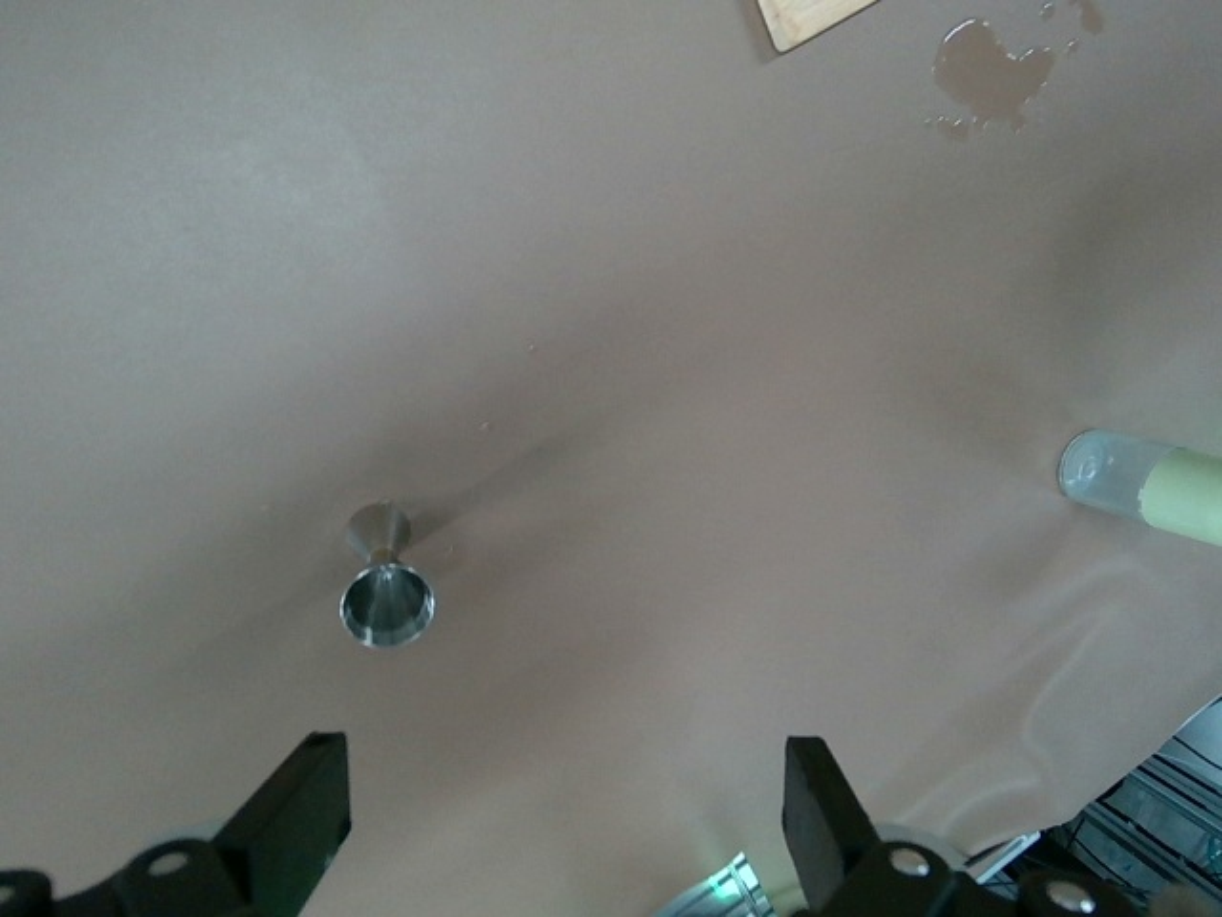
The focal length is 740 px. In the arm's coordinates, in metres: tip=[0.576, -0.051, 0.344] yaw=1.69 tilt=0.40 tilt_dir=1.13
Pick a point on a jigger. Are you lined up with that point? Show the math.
Jigger: pixel (386, 583)
Spot straight below the gripper: (419, 418)
Error right in the picture ≈ -0.033 m
Error up in the picture ≈ -0.083 m
Picture right, in the arm's axes = (cos(yaw), sin(yaw)) = (cos(1.69), sin(1.69)) = (-0.119, 0.993)
Picture up, in the arm's axes = (-sin(yaw), cos(yaw)) = (-0.993, -0.119)
Move = error right × picture right + error up × picture up = -0.033 × (-0.119, 0.993) + (-0.083) × (-0.993, -0.119) = (0.086, -0.023) m
New position = tip + move = (0.576, -0.051) + (0.086, -0.023) = (0.662, -0.074) m
Distance to move = √(0.086² + (-0.023)²) = 0.089 m
Lined up (within 0.02 m)? 0.089 ≥ 0.02, so no
